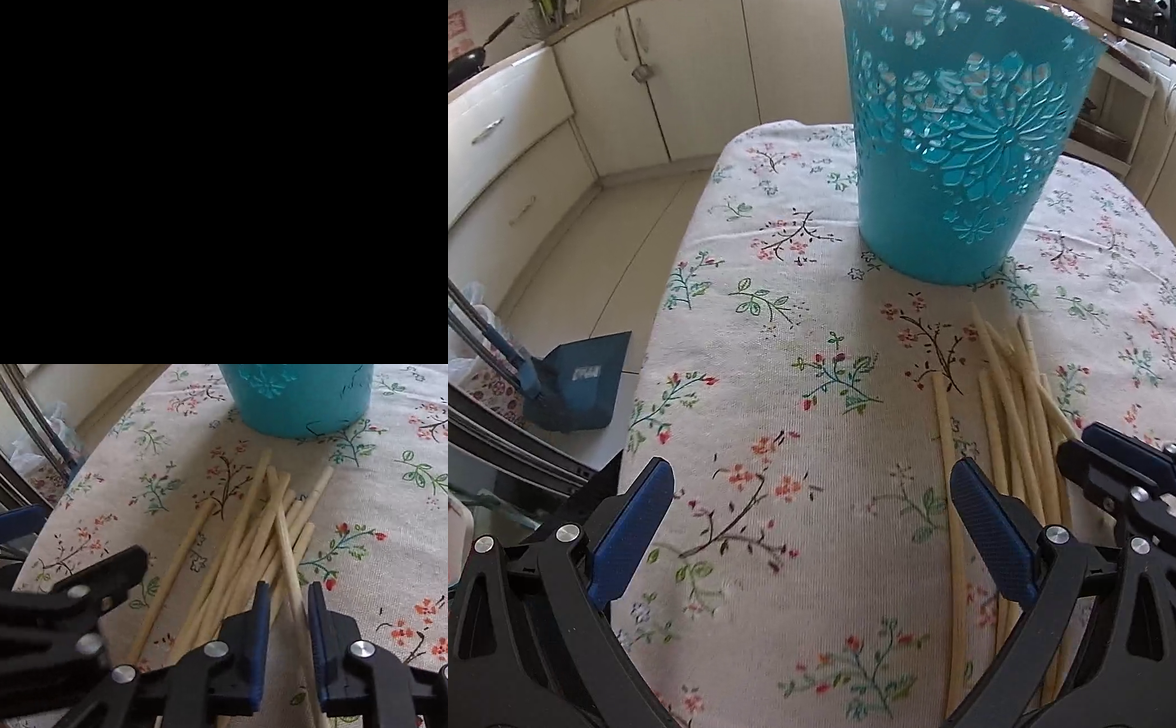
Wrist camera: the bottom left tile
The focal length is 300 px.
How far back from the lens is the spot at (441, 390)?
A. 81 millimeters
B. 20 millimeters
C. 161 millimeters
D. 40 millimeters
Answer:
C.
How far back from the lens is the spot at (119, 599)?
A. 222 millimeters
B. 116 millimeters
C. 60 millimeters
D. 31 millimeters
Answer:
B.
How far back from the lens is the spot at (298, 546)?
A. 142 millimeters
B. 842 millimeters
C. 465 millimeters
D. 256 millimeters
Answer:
A.
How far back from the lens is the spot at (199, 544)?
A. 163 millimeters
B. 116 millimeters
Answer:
A.
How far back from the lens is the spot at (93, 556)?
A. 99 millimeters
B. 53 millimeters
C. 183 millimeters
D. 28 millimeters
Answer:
C.
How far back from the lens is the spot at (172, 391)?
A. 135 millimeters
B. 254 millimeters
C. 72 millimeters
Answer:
B.
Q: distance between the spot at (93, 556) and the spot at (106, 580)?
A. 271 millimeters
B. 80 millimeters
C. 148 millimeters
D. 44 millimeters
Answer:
B.
